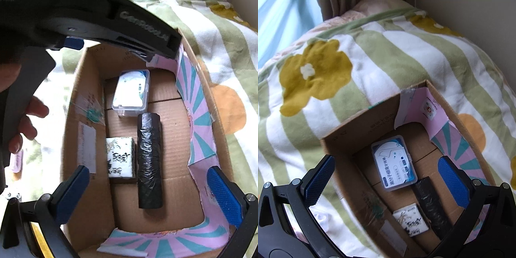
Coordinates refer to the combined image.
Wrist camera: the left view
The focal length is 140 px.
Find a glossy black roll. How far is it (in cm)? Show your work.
Location: (149, 161)
Opposite edges: (137, 161), (160, 160)
Apparent size = sqrt((160 - 137)^2 + (161 - 160)^2) = 23 px
Physical size: about 3.3 cm
Depth = focal length * physical size / apparent size = 140 * 3.3 / 23 = 20.1 cm
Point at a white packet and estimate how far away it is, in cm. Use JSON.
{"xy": [121, 160], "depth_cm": 20.1}
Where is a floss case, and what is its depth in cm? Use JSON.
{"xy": [130, 93], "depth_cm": 23.1}
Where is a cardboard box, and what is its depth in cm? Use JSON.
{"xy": [195, 199], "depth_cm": 18.1}
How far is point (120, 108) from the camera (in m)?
0.228
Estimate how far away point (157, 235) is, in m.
0.149
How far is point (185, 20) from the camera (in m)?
0.267
